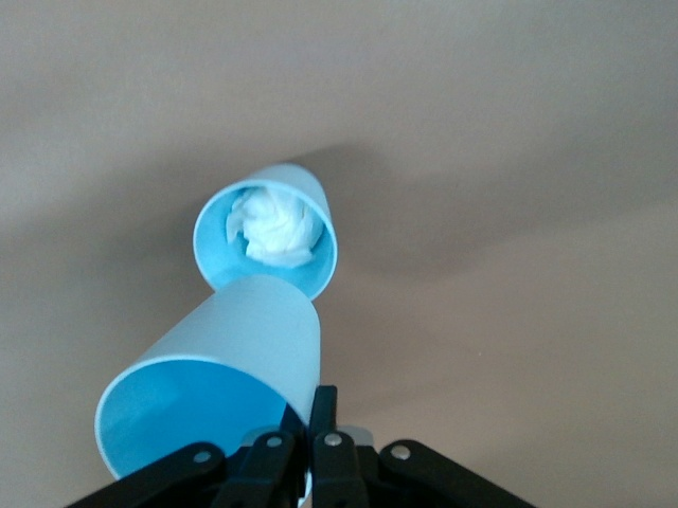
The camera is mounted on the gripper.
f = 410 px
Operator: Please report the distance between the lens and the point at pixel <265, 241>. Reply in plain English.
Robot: Roughly 24.3 cm from the viewpoint.
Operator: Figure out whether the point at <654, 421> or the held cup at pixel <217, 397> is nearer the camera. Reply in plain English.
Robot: The held cup at pixel <217, 397> is closest.
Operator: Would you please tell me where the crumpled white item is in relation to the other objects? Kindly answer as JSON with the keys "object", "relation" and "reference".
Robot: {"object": "crumpled white item", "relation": "in", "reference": "the cup that is not held by the gripper"}
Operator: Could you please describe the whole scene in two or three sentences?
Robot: Two light-blue cups are seen against a plain greyish-beige surface, with one of them held by a black gripper at the bottom of the photo. The other cup has a crumpled white item inside it, while the held cup looks empty. Soft shadows spread across the surface around them.
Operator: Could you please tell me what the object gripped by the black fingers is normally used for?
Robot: It is normally used for holding drinks.
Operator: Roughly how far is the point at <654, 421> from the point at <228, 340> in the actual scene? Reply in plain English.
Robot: About 41.5 cm.
